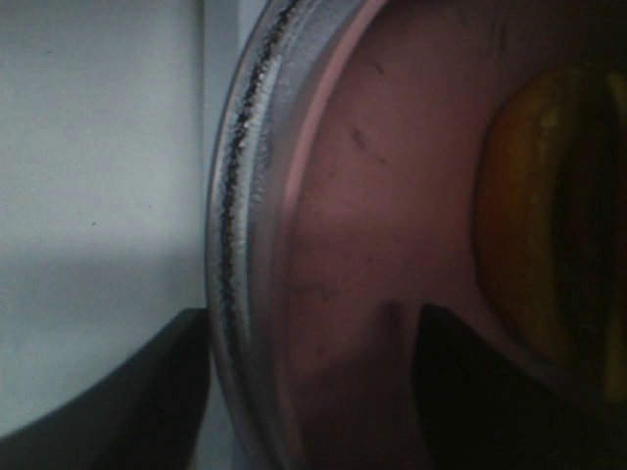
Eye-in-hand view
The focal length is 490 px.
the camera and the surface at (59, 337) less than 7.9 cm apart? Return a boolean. False
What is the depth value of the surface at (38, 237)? It's about 15.1 cm away.
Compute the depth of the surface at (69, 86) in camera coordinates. It's about 15.4 cm away.
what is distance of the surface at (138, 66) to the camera Around 16.5 cm.
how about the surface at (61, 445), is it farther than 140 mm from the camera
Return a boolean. False
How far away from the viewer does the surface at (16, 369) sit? The depth is 14.8 cm.
